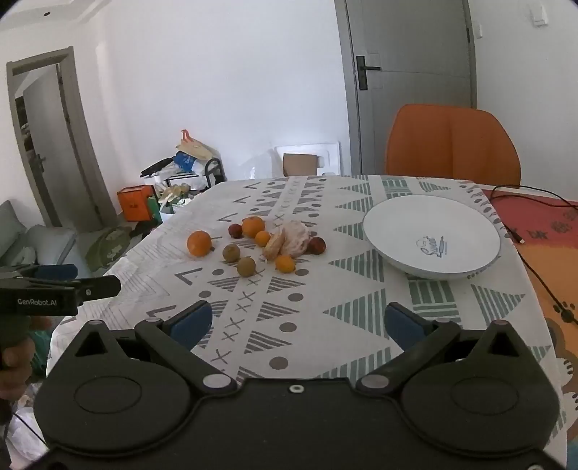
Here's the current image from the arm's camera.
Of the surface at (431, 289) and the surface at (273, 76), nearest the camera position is the surface at (431, 289).
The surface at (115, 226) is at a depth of 2.48 metres.
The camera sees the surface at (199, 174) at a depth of 1.89 metres.
